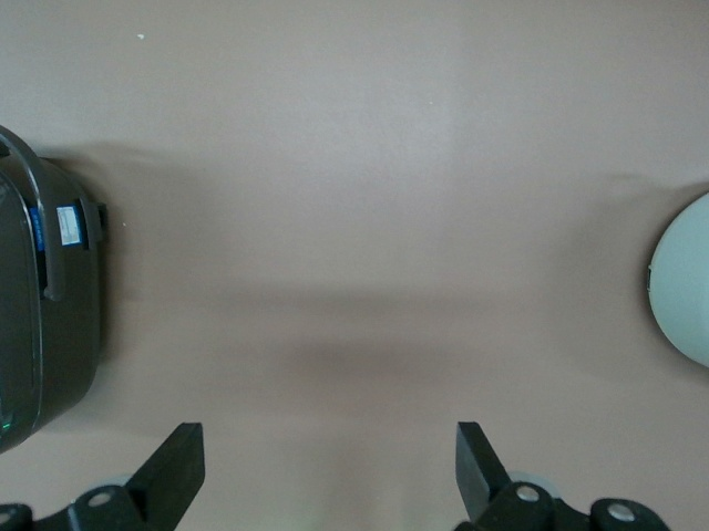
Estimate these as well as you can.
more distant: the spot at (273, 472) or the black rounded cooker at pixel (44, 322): spot at (273, 472)
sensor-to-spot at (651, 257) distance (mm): 561
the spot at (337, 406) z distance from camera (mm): 618
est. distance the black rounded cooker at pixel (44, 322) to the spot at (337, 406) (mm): 374
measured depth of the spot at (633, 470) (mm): 614
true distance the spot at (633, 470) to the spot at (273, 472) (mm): 525
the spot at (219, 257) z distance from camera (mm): 588
